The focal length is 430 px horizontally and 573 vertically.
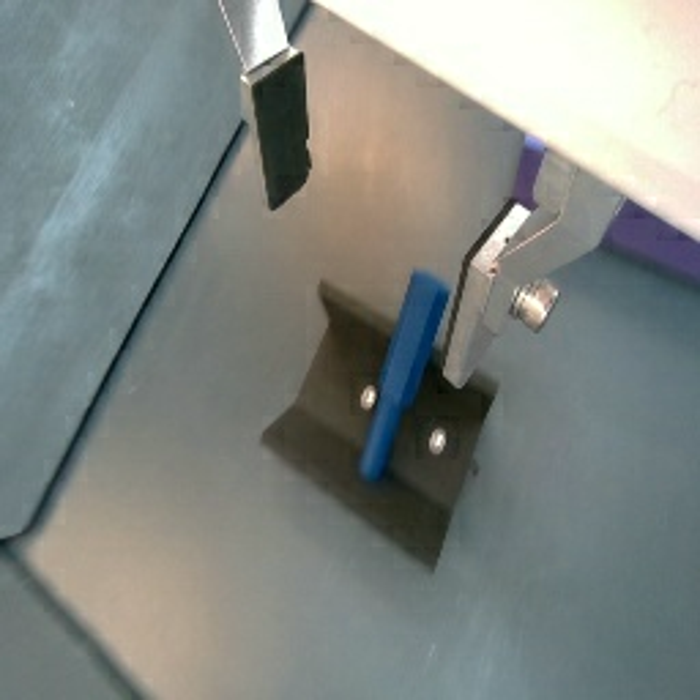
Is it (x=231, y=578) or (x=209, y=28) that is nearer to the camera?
(x=231, y=578)

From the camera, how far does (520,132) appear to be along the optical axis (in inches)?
13.22

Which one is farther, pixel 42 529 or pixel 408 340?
pixel 42 529

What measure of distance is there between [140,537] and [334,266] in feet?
0.675

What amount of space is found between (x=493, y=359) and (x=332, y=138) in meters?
0.194

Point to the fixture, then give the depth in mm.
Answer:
[326,414], 296 mm

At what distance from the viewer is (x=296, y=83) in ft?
0.474

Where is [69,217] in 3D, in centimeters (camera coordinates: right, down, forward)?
(-20.5, -7.5, 31.8)

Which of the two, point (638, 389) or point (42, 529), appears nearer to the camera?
point (638, 389)

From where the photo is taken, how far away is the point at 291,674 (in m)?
0.265

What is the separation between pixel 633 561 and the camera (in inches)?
9.80

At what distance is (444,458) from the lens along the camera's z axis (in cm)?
27.6

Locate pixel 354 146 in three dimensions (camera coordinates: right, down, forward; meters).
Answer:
(0.010, -0.128, 0.358)

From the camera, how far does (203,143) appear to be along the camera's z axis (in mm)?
363

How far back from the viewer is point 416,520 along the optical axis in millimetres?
252

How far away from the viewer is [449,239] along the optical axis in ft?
1.057

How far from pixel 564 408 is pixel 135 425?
309 mm

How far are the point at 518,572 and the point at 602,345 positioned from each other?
12.6 cm
